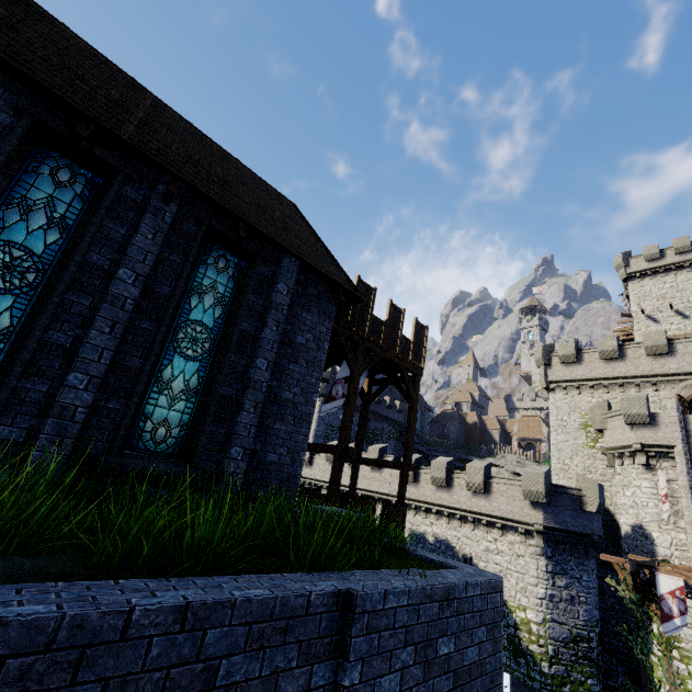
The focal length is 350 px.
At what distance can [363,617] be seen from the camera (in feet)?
11.3

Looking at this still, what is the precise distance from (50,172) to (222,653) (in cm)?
754

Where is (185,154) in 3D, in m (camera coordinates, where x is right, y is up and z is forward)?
(-3.68, 4.40, 8.06)

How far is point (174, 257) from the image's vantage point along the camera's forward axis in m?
7.09

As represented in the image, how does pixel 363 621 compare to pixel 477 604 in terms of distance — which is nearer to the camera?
pixel 363 621

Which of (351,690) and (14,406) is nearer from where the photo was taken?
(351,690)

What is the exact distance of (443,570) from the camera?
517 centimetres

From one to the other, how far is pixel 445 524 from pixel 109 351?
2724 centimetres

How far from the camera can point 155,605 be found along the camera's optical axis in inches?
92.5

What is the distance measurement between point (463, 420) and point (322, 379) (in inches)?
1480

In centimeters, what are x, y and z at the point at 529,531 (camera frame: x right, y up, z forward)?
(1182, -1198, 2264)

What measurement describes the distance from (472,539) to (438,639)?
2439 cm

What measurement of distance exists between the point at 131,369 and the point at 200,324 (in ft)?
5.46

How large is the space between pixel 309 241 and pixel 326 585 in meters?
8.82

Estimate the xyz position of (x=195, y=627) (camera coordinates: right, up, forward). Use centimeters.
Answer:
(-107, -200, 250)

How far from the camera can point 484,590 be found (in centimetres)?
504

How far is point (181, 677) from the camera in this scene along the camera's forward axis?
2.40m

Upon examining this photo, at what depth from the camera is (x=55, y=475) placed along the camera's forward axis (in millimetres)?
5196

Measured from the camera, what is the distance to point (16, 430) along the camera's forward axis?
5.16m

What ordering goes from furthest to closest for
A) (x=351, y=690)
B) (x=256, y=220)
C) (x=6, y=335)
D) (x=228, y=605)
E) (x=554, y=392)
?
(x=554, y=392), (x=256, y=220), (x=6, y=335), (x=351, y=690), (x=228, y=605)

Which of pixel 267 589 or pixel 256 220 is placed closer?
pixel 267 589

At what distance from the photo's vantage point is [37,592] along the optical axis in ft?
7.23

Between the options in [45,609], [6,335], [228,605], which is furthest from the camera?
[6,335]
